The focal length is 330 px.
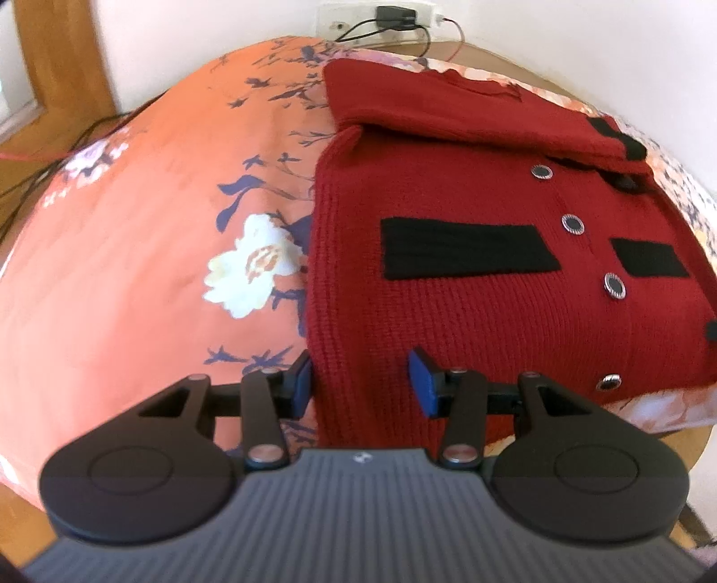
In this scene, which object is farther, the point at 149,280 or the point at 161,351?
the point at 149,280

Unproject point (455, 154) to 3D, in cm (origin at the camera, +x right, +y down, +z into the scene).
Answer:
(8.2, -11.2, 28.2)

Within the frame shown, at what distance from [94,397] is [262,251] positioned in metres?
0.146

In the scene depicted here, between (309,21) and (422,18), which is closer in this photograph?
(309,21)

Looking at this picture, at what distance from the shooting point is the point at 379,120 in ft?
0.885

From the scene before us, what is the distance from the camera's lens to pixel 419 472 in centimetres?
5.4

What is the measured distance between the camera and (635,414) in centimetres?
16.6

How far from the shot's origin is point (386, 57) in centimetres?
41.1

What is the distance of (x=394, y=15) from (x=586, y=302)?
0.543m

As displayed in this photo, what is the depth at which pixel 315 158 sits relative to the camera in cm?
28.1

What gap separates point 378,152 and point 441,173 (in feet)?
0.181

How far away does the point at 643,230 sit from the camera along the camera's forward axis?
259 millimetres

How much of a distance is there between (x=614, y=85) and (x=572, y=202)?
1.586 ft

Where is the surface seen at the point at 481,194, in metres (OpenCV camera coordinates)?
(0.094, -0.066, 0.251)

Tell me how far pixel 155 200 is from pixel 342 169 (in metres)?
0.160

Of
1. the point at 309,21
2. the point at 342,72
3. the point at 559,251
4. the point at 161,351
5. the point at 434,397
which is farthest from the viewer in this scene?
the point at 309,21

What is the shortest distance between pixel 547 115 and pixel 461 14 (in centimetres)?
48.1

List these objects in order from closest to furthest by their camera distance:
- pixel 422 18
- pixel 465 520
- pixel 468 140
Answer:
pixel 465 520 < pixel 468 140 < pixel 422 18

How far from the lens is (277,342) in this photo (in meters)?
0.174

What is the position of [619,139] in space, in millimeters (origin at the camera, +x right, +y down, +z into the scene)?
(332, -179, 312)

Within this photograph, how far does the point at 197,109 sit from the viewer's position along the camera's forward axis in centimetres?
32.1

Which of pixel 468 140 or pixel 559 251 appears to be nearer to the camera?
pixel 559 251

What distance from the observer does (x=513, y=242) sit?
219 mm
